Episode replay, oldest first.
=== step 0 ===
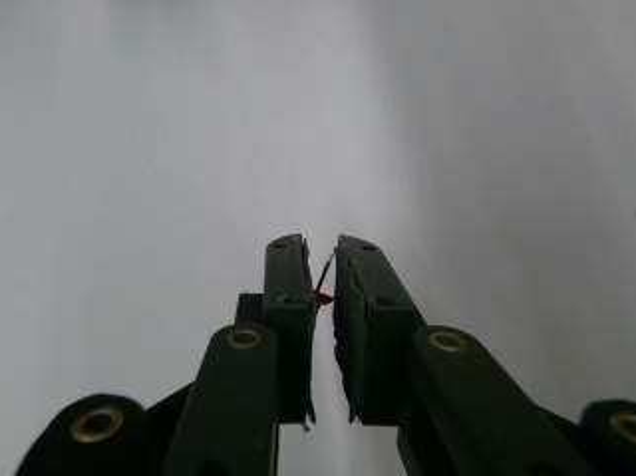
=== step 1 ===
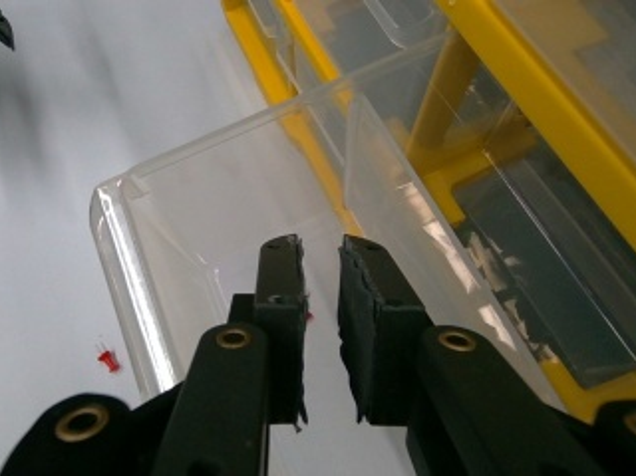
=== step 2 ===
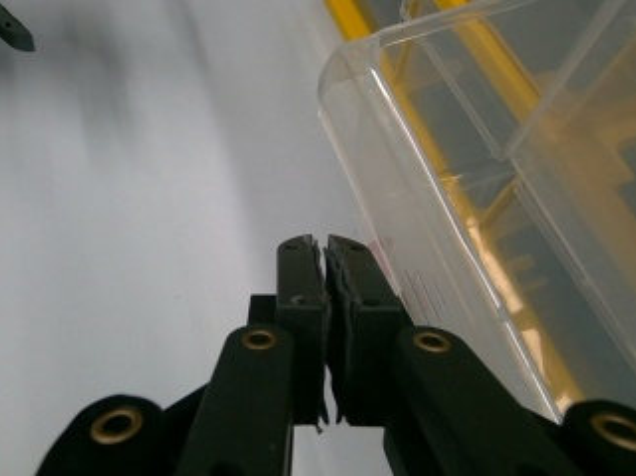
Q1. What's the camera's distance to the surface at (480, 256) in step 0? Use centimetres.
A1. That's 14.1 cm.

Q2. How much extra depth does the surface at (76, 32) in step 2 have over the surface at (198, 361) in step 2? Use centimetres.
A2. Around 11.0 cm deeper.

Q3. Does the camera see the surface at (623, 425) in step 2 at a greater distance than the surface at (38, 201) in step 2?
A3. nope

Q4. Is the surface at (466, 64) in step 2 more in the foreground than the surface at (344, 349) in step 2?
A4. nope

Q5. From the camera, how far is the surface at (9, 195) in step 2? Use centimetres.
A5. Approximately 30.5 cm.

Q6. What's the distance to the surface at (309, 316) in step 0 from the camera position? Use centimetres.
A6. It's 7.8 cm away.

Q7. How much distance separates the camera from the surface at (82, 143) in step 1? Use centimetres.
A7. Estimated at 34.3 cm.

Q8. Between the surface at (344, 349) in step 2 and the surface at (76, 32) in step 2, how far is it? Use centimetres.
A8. Looks like 42.0 cm.

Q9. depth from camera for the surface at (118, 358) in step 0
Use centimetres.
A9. About 13.5 cm from the camera.

